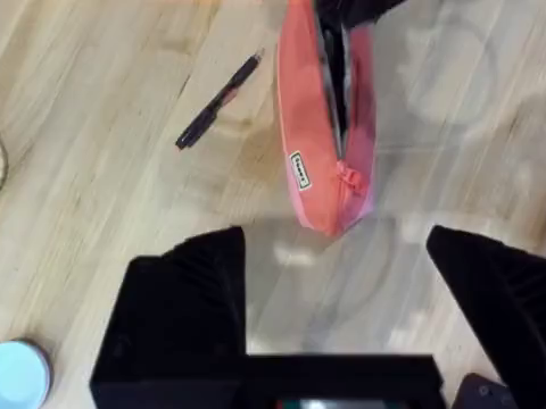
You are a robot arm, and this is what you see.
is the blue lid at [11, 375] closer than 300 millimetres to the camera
No
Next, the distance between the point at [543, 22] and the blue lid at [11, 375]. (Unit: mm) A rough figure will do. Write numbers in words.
Six hundred sixty-six millimetres
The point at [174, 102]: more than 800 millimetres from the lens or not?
No
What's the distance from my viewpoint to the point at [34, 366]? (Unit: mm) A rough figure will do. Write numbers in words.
Four hundred seventeen millimetres
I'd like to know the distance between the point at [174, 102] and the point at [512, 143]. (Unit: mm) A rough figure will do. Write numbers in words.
Three hundred fifty-four millimetres
